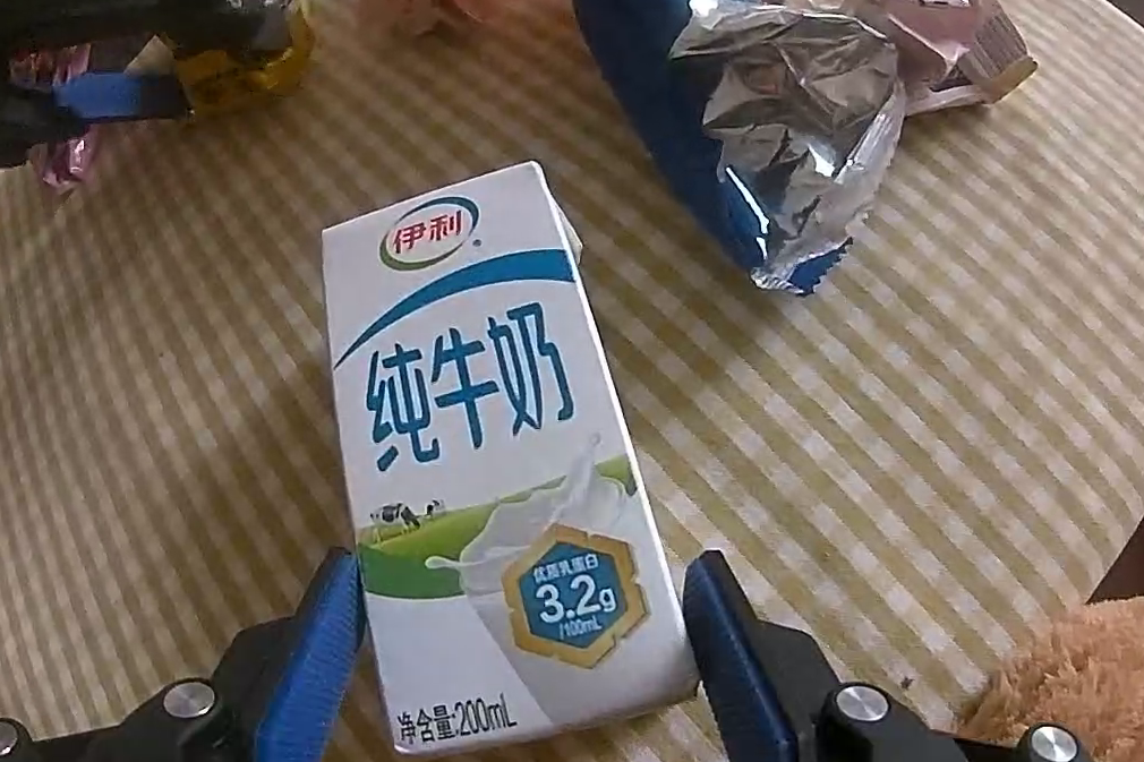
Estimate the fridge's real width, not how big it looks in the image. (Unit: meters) Not in view
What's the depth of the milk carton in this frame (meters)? 0.119
